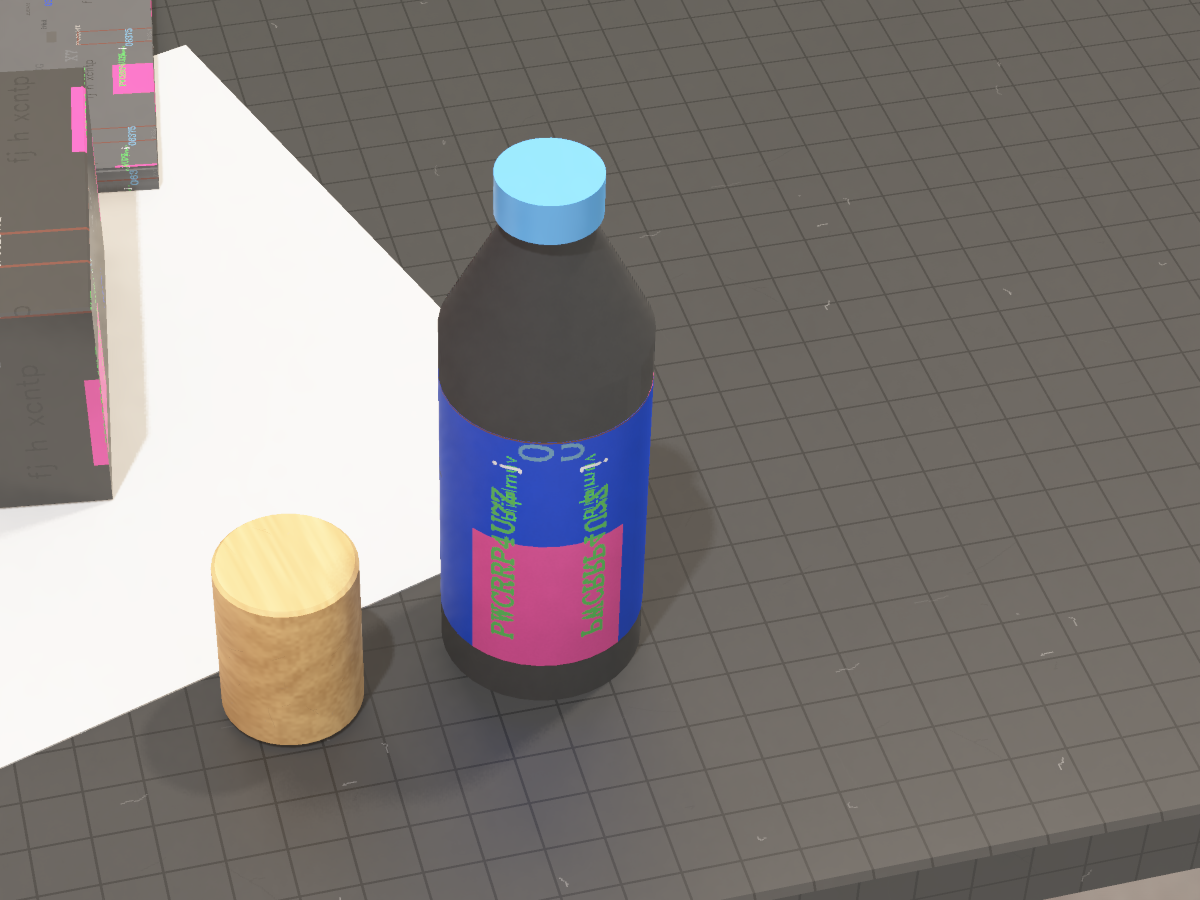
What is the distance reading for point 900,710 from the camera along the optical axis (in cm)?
90.1

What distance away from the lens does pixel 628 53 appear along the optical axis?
45.16 inches

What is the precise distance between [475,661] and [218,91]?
1.029ft

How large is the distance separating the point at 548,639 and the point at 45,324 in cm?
17.9

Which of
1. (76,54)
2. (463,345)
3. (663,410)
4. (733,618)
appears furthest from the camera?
(76,54)

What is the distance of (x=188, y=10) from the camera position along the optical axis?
3.807 feet

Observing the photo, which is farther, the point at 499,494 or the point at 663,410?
the point at 663,410

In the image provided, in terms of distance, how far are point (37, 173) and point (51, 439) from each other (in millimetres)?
85

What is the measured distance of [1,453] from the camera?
93.8cm

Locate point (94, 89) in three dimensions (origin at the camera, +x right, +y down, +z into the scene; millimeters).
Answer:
(-184, -131, 1103)

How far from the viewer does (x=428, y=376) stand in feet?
3.301

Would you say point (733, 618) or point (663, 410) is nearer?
point (733, 618)

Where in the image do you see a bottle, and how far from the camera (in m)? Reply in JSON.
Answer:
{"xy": [544, 436], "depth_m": 0.829}

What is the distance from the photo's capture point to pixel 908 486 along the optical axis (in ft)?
3.194

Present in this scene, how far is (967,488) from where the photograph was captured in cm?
97.4

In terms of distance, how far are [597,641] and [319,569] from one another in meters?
0.088

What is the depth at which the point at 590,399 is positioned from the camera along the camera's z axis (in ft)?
2.701

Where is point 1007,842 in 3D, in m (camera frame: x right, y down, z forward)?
(0.116, 0.112, 0.865)
